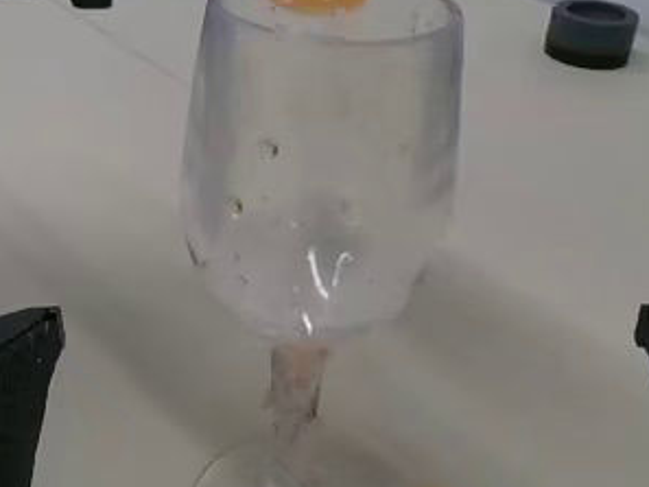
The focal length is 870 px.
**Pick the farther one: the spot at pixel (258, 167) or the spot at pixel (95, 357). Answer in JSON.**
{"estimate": "spot at pixel (95, 357)"}

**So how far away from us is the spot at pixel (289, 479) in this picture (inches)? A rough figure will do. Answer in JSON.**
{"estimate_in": 11}

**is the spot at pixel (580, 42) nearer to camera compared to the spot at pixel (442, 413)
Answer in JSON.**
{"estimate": false}

